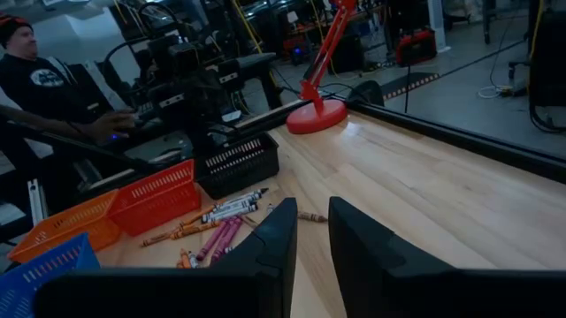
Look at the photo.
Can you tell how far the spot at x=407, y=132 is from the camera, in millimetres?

506

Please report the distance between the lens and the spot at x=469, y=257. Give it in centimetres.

25.3

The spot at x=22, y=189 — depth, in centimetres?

64.3

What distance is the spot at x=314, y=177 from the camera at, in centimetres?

47.1

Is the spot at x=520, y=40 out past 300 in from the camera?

No

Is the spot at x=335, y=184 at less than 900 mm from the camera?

Yes

